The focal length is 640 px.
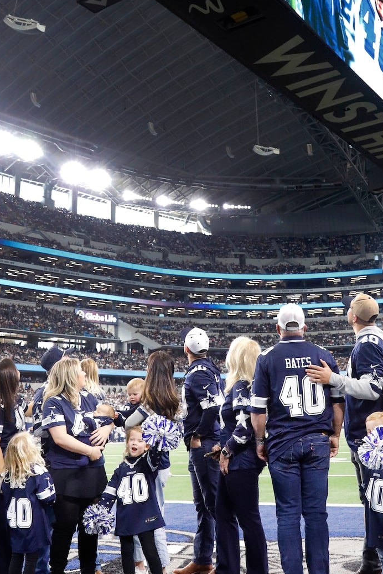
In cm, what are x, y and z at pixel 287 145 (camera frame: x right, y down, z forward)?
(712, -1053, 4615)

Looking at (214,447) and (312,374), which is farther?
(214,447)

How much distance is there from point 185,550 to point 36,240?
4933 cm

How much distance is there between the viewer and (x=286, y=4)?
5788 mm

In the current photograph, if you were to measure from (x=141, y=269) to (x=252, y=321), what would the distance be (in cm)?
1428

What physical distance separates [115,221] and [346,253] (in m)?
23.9

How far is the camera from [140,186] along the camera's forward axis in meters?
53.1

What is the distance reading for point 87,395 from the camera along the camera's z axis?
614 cm

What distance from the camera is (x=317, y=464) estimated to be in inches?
197

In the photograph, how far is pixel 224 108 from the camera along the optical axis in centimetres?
4053

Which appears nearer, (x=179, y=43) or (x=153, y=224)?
(x=179, y=43)

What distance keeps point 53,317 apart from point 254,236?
22.0 meters

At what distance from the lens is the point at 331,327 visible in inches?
2556

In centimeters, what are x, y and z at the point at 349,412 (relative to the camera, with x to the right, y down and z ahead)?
(136, 107, 554)

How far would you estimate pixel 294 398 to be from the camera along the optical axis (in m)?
5.12

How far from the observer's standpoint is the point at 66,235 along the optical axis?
2266 inches

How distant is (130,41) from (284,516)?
33.0 meters

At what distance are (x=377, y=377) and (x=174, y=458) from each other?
17.6m

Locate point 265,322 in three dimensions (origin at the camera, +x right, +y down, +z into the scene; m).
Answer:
(7.88, 3.61, 67.65)

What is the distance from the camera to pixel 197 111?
40547 millimetres

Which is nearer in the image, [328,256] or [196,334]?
[196,334]

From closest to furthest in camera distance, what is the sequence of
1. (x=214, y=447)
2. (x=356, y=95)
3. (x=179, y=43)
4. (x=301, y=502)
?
1. (x=301, y=502)
2. (x=214, y=447)
3. (x=356, y=95)
4. (x=179, y=43)

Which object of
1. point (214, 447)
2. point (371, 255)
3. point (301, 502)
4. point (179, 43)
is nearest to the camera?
point (301, 502)
